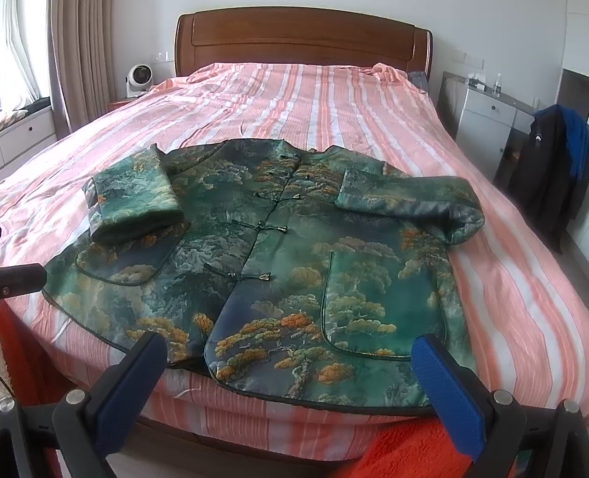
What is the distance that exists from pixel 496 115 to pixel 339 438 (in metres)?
2.185

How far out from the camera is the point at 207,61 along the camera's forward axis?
5.993 ft

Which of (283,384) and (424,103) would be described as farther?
(424,103)

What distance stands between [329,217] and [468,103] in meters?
1.815

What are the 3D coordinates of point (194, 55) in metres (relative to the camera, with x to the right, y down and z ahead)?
(-0.767, -1.459, 1.814)

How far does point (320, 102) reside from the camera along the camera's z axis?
1318 mm

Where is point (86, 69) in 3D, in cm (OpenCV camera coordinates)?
(-178.7, -151.8, 166.3)

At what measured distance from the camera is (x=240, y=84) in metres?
1.472

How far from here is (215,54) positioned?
179.4 centimetres

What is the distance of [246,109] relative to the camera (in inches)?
43.67

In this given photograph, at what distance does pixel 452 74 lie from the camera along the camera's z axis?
1760mm

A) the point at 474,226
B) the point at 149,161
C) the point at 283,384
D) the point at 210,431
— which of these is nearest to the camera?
the point at 283,384

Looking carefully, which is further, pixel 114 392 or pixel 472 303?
pixel 472 303

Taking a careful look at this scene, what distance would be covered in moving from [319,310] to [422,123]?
4.192 feet

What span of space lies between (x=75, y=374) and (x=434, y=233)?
597 mm

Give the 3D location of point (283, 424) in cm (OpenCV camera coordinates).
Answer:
(-1.1, 22.5, 29.4)

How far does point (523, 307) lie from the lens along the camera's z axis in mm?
330

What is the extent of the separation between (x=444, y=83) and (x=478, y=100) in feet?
1.415

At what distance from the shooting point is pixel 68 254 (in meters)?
0.313

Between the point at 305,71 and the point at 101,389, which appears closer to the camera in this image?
the point at 101,389

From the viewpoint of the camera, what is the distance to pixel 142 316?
0.272 meters

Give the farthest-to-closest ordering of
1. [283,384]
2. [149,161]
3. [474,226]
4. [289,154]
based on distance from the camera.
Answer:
1. [289,154]
2. [149,161]
3. [474,226]
4. [283,384]

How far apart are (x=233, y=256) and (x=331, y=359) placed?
0.579ft
